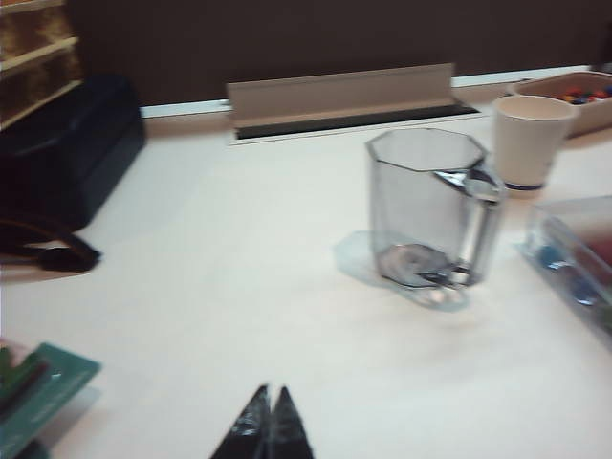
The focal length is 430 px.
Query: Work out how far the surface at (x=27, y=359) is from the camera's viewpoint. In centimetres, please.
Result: The camera is 24.2 centimetres from the surface at (x=27, y=359).
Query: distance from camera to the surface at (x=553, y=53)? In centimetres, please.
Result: Maybe 77.6 centimetres.
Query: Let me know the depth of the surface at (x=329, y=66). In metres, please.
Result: 0.701 metres or so.
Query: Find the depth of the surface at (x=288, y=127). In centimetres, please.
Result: 64.4 centimetres or so.
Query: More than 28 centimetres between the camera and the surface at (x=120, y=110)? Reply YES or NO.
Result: YES
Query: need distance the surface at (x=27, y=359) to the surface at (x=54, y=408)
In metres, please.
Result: roughly 0.039 metres
